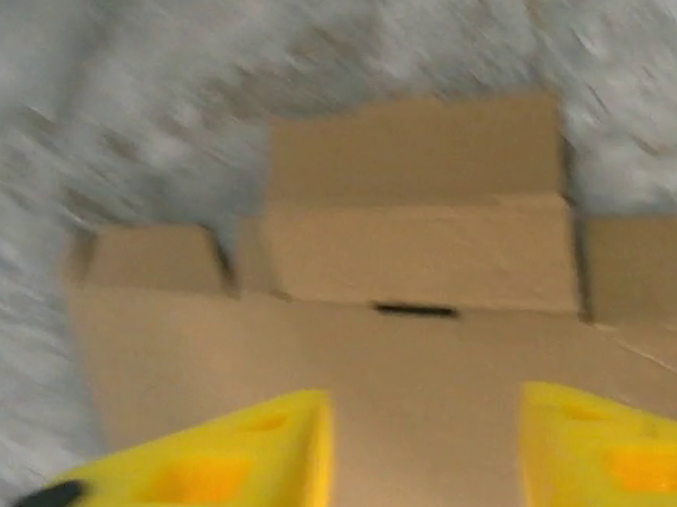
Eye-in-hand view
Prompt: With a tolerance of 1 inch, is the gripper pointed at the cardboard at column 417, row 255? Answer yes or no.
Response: no

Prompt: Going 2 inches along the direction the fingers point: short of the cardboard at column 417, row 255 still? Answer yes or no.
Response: yes

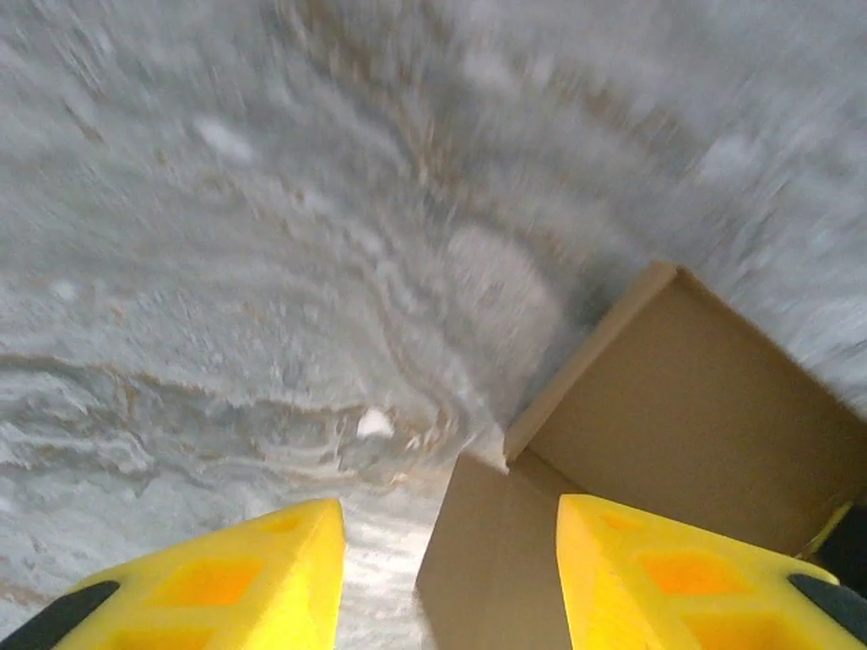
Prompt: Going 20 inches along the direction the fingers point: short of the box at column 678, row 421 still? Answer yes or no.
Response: no

